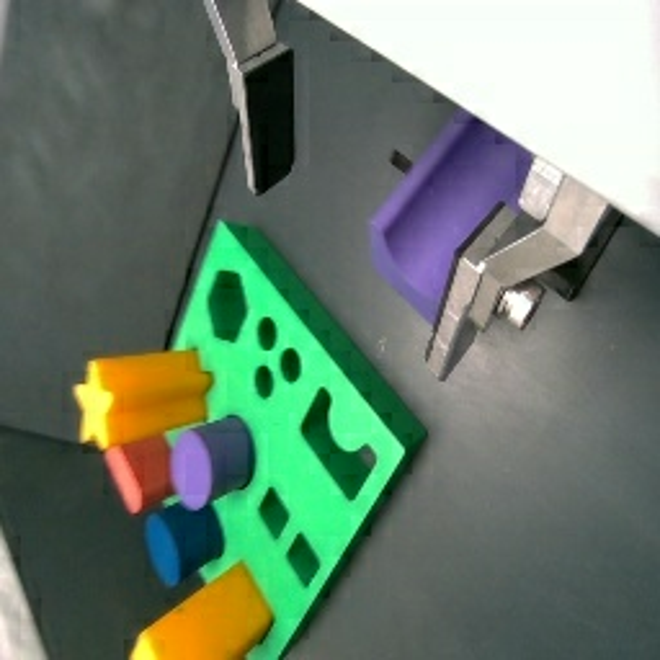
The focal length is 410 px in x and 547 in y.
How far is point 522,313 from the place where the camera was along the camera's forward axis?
0.100 m

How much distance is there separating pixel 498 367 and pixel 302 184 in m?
0.213

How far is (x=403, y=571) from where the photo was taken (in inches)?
13.38

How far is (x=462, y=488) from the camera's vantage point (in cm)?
31.1

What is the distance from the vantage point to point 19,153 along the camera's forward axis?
0.396 m

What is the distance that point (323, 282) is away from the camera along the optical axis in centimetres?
37.4

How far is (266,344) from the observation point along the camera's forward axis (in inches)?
14.26

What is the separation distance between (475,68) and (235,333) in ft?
1.167

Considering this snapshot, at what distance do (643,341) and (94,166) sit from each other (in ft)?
1.580

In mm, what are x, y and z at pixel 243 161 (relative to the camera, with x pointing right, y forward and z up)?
(-83, 424, 136)

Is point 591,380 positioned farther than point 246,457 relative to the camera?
No

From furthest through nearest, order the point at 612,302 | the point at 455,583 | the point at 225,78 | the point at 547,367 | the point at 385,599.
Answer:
the point at 225,78, the point at 385,599, the point at 455,583, the point at 547,367, the point at 612,302

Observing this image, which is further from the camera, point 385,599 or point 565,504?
point 385,599

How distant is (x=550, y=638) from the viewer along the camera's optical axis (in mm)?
281

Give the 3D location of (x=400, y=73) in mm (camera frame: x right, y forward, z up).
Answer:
(64, 328, 159)

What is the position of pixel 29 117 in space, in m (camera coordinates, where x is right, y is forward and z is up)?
(-0.283, 0.386, 0.156)

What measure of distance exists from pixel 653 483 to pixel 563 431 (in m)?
0.052

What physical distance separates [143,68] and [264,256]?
18.2cm

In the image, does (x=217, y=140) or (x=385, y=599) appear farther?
(x=217, y=140)

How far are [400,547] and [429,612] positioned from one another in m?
0.043

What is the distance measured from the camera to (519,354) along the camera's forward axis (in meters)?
0.287

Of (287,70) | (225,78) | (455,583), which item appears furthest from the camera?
(225,78)

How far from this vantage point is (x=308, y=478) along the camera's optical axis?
0.330 m
